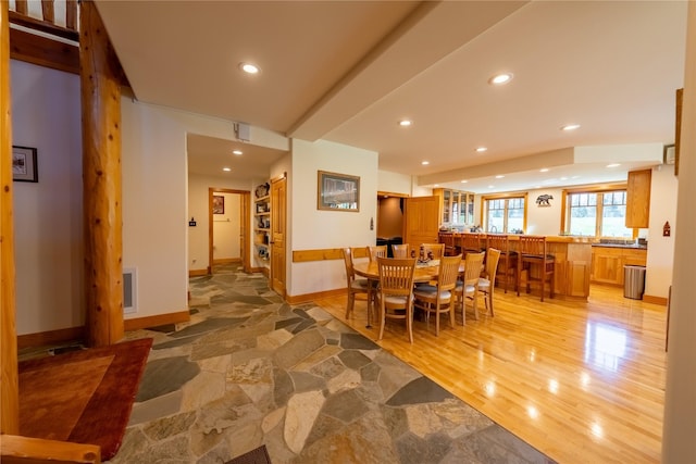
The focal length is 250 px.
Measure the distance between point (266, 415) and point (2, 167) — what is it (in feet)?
6.04

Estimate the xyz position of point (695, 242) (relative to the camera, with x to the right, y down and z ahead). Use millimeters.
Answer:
(1041, 33, 763)

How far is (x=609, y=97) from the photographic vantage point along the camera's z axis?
8.15 feet

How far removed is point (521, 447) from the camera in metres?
1.47

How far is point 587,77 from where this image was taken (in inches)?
85.3

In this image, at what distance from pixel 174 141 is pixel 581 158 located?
18.9 ft

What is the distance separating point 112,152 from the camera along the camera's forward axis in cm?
250

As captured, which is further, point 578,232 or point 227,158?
point 578,232

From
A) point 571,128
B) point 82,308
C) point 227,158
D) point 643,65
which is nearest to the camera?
point 643,65

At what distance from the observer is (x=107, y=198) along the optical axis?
2.48 metres

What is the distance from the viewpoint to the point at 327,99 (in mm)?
2516

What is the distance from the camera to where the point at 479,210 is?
842 cm

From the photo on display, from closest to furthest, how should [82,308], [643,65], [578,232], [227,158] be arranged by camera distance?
[643,65]
[82,308]
[227,158]
[578,232]

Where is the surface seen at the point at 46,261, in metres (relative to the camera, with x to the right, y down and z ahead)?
(-3.05, 0.30, 2.57)

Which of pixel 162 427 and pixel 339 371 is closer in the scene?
pixel 162 427

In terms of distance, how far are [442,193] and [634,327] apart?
13.5 feet

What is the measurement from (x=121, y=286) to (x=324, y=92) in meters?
2.90

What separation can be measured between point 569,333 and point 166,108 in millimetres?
5400

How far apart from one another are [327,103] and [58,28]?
2.82m

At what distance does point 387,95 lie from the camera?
2.44m

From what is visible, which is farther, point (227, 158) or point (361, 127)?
point (227, 158)

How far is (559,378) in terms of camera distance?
2111 millimetres

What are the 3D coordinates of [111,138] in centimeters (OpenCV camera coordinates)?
(-232, -92, 249)
